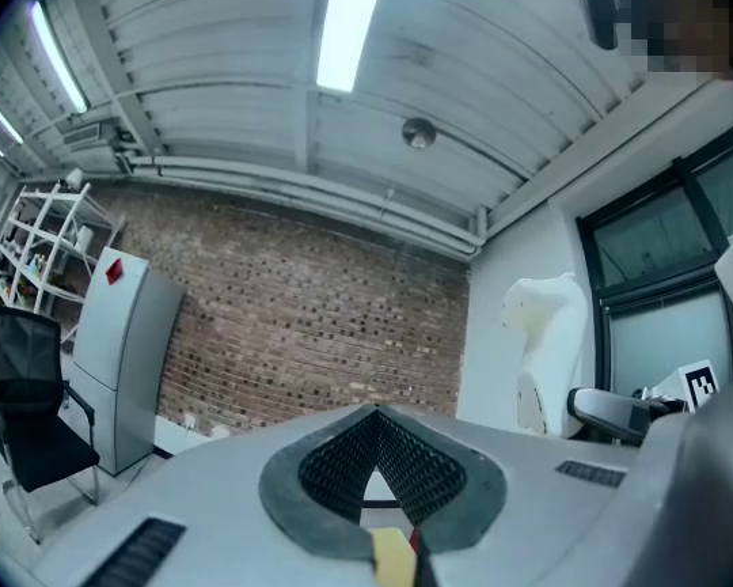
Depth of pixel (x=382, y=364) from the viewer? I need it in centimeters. 164.6 centimeters.
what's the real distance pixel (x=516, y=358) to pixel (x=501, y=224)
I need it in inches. 46.4 inches.
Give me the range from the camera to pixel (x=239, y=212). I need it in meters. 1.708 meters.
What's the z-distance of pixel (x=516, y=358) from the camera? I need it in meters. 1.259 meters.
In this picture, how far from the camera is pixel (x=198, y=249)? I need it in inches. 60.4 inches.
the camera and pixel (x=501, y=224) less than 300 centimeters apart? Yes.
